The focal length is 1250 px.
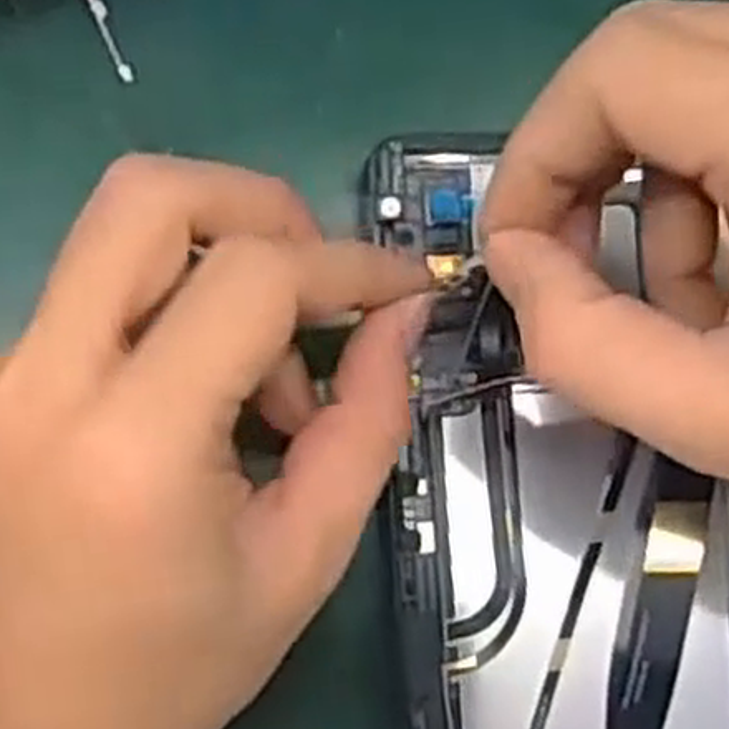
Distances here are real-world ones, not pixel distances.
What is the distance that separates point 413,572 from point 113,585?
97 millimetres

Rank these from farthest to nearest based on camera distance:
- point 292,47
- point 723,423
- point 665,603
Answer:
point 292,47 → point 665,603 → point 723,423

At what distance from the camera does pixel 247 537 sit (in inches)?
9.75

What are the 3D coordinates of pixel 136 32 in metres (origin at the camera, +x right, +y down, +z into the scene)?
(-0.057, -0.083, 0.336)

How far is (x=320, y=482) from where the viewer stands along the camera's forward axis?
0.258m

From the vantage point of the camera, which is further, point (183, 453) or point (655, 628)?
point (655, 628)

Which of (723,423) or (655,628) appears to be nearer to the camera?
(723,423)

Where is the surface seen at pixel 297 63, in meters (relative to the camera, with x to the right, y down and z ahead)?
(-0.017, -0.079, 0.350)

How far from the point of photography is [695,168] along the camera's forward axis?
211 mm

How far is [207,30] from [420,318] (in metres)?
0.116

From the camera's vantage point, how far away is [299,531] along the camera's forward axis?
0.836 feet

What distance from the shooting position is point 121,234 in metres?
0.242

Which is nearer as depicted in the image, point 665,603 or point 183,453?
point 183,453

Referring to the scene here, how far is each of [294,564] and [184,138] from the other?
13.9 cm

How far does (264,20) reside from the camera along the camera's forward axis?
346 mm

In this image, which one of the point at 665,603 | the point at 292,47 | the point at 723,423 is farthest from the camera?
the point at 292,47

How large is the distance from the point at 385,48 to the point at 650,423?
16.4cm

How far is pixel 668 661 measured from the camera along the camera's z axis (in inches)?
11.77

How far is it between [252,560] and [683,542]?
115 mm

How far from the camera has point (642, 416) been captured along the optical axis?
229 millimetres

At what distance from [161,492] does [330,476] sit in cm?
4.6

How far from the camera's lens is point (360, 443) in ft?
0.863

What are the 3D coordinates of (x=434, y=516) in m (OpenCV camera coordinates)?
(0.017, 0.037, 0.307)
